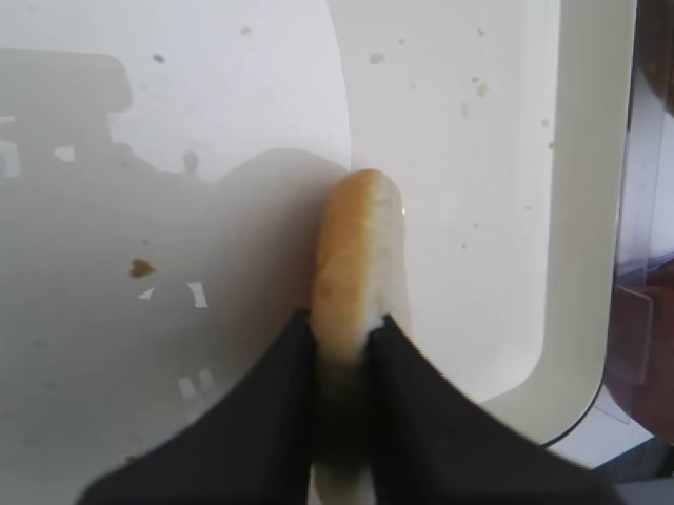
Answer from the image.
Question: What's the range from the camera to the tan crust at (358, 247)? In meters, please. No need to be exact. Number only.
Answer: 0.12

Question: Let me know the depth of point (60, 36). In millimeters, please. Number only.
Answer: 122

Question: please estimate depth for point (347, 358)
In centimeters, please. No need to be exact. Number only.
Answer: 10

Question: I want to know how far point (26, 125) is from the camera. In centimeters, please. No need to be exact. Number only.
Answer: 12

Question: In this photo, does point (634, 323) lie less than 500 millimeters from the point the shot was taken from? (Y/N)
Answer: Y

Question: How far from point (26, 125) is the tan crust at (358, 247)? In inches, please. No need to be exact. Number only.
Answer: 3

